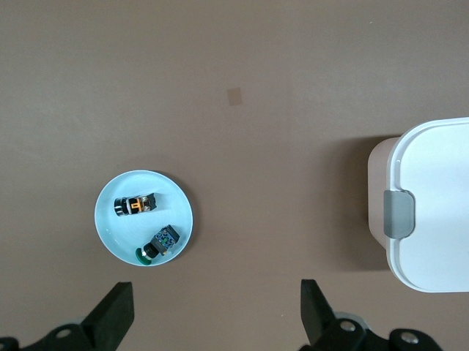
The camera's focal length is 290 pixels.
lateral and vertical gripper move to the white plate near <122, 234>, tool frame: left by 21cm, down by 8cm
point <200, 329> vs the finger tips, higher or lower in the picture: lower
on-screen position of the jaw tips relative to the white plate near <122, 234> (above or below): below
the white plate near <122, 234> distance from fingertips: 44cm
